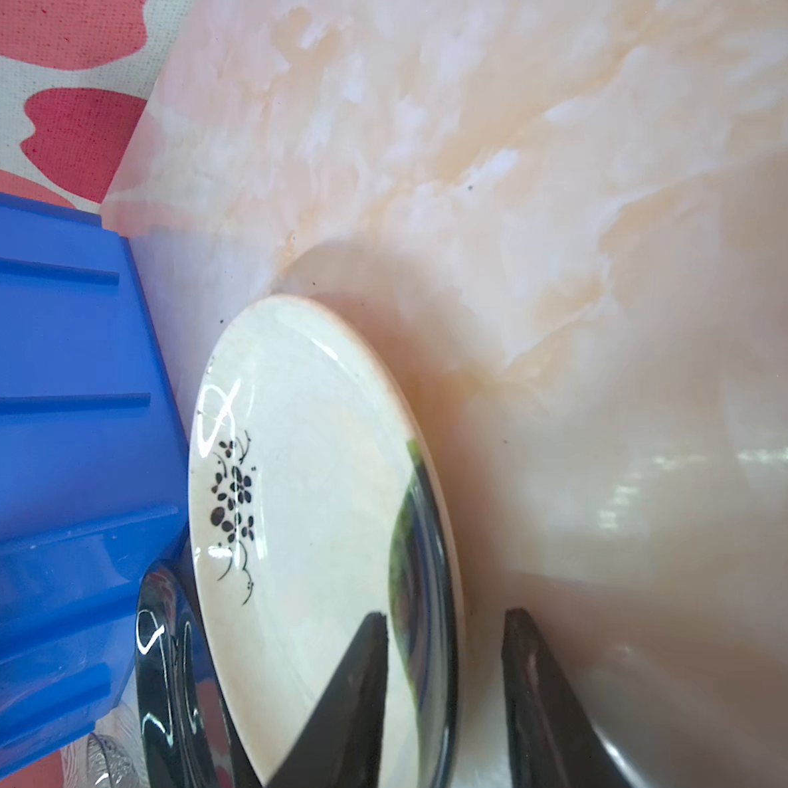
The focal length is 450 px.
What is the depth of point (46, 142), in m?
0.375
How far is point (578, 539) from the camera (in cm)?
8.9
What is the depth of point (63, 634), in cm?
24.0
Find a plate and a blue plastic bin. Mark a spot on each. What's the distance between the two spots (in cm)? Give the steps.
Plate: pixel (319, 527), depth ~ 14.7 cm
Blue plastic bin: pixel (48, 452), depth ~ 20.0 cm
Offset across the image ~ 13.7 cm
Depth offset = 20.0 - 14.7 = 5.3 cm
Distance = sqrt(offset across the image**2 + depth offset**2) = sqrt(13.7**2 + 5.3**2) = 14.7 cm
